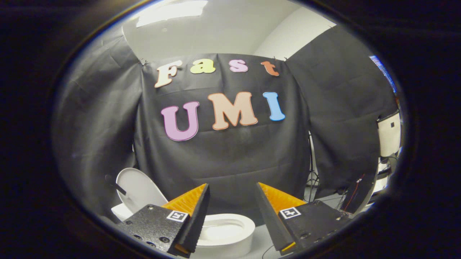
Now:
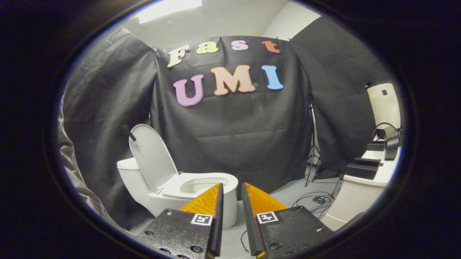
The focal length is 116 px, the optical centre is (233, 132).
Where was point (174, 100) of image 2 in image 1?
[162, 132]
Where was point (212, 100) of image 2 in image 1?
[208, 135]
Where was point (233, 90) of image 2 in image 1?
[234, 123]
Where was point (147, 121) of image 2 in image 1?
[131, 157]
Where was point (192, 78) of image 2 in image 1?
[185, 106]
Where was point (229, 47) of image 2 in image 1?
[227, 67]
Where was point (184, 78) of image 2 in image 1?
[175, 105]
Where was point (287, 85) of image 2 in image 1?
[289, 114]
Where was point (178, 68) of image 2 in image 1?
[167, 90]
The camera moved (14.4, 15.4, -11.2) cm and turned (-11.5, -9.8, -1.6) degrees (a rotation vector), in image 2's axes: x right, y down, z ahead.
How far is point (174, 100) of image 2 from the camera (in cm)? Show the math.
Match in image 1: (162, 132)
Lens distortion: too large to triangulate
Estimated depth ≈ 86.8 cm
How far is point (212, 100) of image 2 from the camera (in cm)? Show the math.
Match in image 1: (208, 135)
Lens distortion: too large to triangulate
Estimated depth ≈ 87.1 cm
